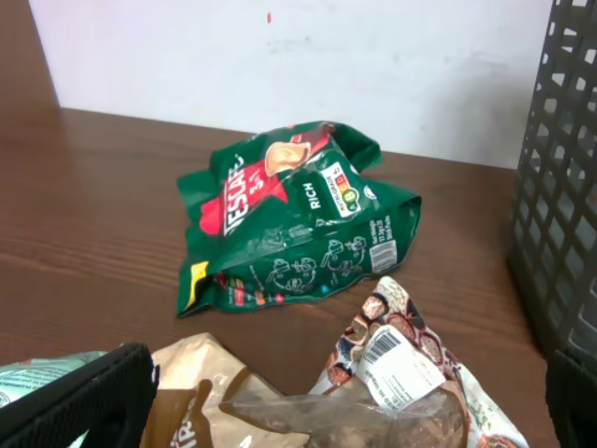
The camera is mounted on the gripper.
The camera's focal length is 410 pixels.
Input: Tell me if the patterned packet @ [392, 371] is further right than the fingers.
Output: yes
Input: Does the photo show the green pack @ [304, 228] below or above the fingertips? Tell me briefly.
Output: The green pack @ [304, 228] appears above the fingertips in the photo.
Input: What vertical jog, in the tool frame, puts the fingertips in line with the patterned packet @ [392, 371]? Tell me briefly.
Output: Shift 0.105m down.
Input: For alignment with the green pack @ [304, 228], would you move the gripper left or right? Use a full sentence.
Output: To reach the green pack @ [304, 228], the hand has to go left.
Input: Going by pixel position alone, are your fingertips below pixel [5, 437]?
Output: No.
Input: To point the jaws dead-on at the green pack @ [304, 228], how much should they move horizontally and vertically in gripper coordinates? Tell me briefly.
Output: It's 0.035m left and 0.064m down in the gripper's frame.
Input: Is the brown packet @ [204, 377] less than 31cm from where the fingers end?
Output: yes
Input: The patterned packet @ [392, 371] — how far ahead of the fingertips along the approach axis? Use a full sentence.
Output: For the fingertips to be even with the patterned packet @ [392, 371], the arm must advance 0.100m.
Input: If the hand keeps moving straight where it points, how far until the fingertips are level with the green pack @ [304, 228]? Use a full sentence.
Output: The green pack @ [304, 228] lies ahead of the gripper tips, along the gripper axis, by 0.202m.
